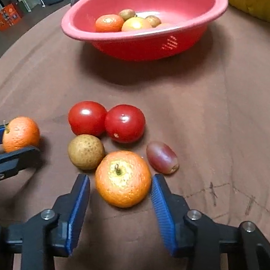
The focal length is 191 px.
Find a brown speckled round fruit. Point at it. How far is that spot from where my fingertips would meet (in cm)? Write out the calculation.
Where the fingertips would meet: at (120, 184), depth ≈ 12.9 cm
Brown speckled round fruit: at (85, 151), depth ≈ 13.6 cm
Forward = object depth - fingertip depth = 13.6 - 12.9 = 0.7 cm
Right of the fingertips ≈ -2.5 cm
Down from the fingertips ≈ -2.2 cm
Distance = √(forward² + right² + down²) = √(0.7² + (-2.5)² + (-2.2)²) = 3.4 cm
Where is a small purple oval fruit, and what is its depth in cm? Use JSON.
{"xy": [161, 158], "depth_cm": 12.6}
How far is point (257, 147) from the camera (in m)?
0.12
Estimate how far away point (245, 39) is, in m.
0.18
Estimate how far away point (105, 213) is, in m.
0.13
